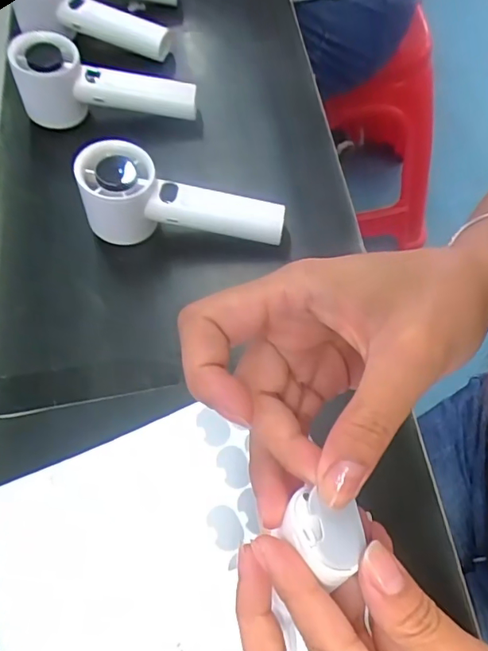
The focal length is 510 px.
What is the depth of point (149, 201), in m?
0.375
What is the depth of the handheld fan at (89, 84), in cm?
45.5
